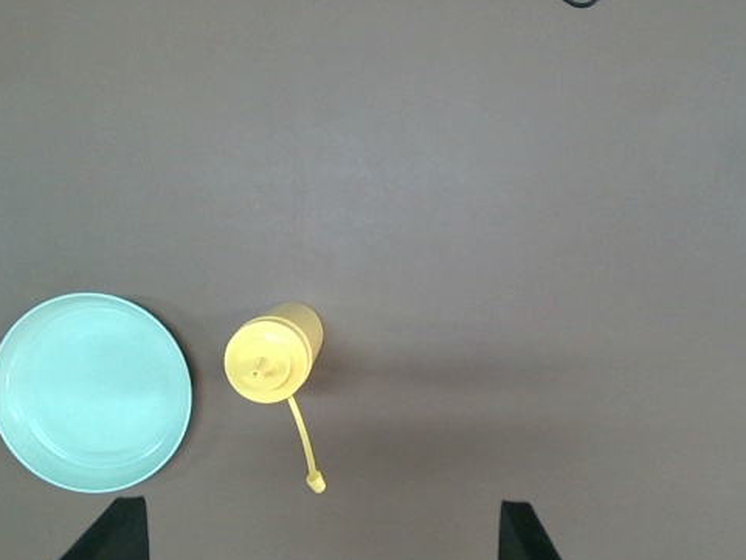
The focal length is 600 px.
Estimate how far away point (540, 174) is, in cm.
59.2
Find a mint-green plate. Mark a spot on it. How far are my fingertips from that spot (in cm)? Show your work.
Where the fingertips would meet: at (328, 516), depth ≈ 16.4 cm
Mint-green plate: at (90, 387), depth ≈ 60.0 cm
Ahead = object depth - fingertip depth = 60.0 - 16.4 = 43.6 cm
Right of the fingertips ≈ -26.8 cm
Down from the fingertips ≈ 3.0 cm
Distance = √(ahead² + right² + down²) = √(43.6² + (-26.8)² + 3.0²) = 51.3 cm
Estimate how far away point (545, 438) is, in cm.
61.0
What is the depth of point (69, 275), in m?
0.600
